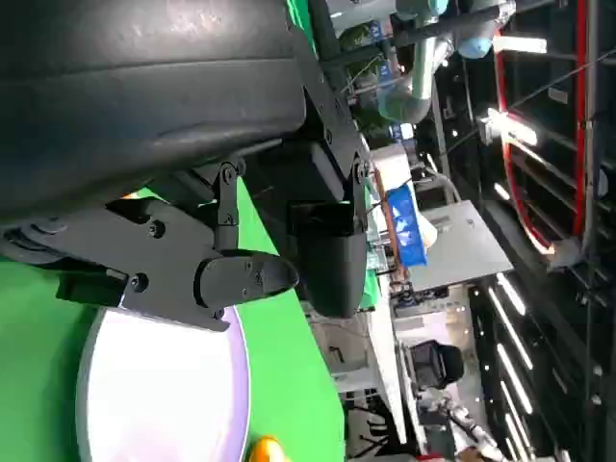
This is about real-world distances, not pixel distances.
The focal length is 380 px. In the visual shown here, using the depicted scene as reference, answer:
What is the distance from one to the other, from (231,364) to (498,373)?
219.00 inches

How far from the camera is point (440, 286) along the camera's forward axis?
1346mm

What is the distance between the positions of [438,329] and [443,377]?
100.95 inches

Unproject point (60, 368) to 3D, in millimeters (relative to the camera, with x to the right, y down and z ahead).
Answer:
(-142, 77, 211)

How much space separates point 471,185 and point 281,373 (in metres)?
5.937

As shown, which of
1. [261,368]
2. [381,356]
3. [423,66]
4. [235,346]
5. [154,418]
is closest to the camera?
[154,418]

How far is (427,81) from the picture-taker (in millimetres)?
1432

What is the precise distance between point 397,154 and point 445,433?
195.4cm

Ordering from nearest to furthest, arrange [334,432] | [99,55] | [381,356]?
[99,55] < [334,432] < [381,356]

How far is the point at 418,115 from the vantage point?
1517mm

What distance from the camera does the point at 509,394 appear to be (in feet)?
16.046

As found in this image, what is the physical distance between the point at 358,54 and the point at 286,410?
67.0 centimetres

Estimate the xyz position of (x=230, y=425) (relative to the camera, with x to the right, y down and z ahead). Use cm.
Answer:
(-7.5, 17.6, 34.0)

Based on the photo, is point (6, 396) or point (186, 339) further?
point (186, 339)

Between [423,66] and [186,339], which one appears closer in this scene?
[186,339]

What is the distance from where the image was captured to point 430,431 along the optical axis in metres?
2.650

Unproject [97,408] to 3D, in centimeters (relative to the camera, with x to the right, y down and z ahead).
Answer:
(-12.9, 10.6, 22.4)

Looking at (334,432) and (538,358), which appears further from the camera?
(538,358)

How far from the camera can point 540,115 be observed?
4.682 meters

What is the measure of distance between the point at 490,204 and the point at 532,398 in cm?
273.0

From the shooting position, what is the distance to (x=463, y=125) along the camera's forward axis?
5431 mm

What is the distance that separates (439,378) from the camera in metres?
3.084

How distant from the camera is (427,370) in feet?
10.394
